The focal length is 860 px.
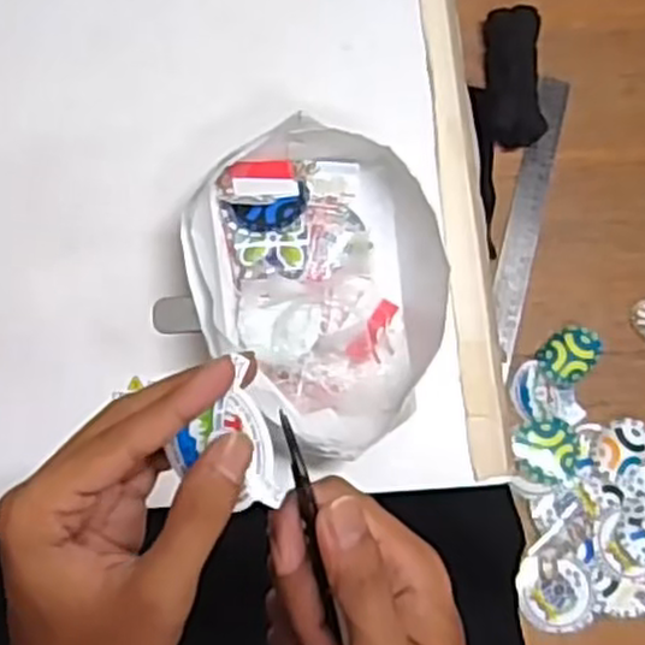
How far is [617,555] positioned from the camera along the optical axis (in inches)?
28.60

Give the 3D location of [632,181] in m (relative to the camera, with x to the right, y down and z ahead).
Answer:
(0.275, -0.127, 0.804)

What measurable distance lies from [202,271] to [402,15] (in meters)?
0.247

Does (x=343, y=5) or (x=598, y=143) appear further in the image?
(x=598, y=143)

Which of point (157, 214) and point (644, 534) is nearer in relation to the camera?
point (157, 214)

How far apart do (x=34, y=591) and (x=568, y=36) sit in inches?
28.05

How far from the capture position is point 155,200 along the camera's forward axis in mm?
571

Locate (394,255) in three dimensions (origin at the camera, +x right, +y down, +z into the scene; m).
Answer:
(0.046, -0.044, 0.577)

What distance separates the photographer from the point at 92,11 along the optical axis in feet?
1.934

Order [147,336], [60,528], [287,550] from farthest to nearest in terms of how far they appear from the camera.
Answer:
[147,336] > [287,550] > [60,528]

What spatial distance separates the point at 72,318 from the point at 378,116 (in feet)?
0.820

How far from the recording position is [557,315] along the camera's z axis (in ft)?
2.521

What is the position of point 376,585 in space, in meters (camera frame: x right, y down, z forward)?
(0.019, 0.097, 0.326)

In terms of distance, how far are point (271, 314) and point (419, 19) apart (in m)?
0.242

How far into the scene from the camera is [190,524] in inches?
12.04

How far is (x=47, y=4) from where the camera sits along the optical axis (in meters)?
0.584

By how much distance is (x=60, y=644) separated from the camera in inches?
11.80

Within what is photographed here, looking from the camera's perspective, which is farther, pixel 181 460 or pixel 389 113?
pixel 389 113

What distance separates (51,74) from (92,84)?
0.030 metres

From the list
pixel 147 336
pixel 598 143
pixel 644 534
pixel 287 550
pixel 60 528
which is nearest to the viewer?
pixel 60 528

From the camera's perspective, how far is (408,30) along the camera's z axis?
61.1cm

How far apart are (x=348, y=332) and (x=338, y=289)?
0.096ft

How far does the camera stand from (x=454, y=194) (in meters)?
0.596
